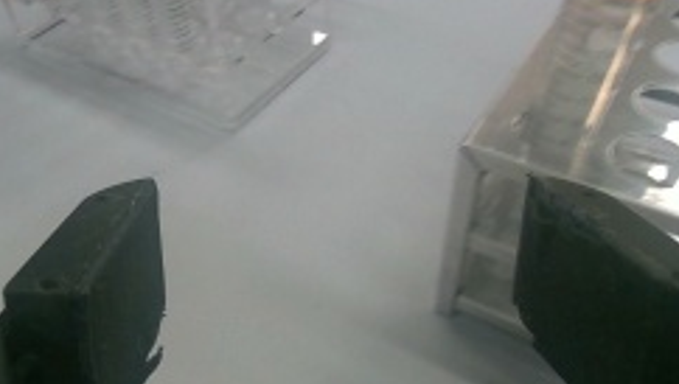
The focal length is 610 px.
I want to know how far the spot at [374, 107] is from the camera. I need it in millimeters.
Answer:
It's about 285 mm away.
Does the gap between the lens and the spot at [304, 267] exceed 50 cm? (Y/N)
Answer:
N
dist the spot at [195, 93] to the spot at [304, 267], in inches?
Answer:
Looks like 4.5 in.
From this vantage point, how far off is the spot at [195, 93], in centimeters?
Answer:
Close to 28.5 cm.
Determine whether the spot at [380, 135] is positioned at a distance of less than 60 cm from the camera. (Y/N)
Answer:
Y
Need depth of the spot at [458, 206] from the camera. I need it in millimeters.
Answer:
168 mm or so.
